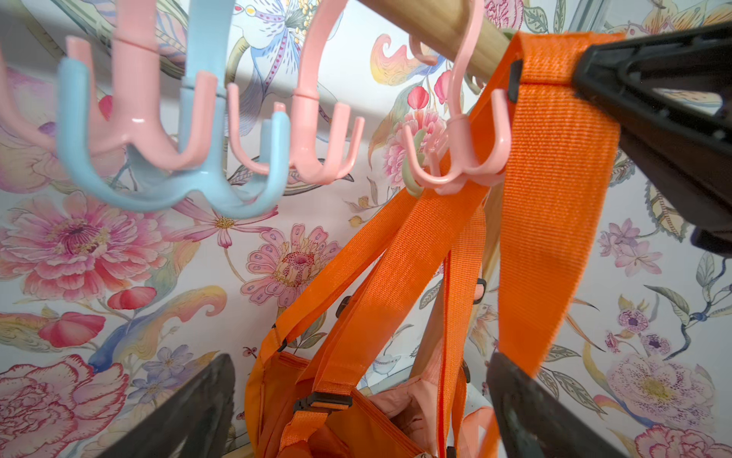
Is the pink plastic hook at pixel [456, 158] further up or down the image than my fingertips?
The pink plastic hook at pixel [456, 158] is further up in the image.
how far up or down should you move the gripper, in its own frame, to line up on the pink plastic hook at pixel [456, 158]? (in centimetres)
Move 5.4 cm up.
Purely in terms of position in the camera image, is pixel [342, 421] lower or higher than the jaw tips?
In the camera image, pixel [342, 421] appears lower than the jaw tips.
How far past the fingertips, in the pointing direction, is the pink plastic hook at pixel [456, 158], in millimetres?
I'd say 78 mm.
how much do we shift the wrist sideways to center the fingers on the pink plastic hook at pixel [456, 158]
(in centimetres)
My estimate is 5.1 cm right.
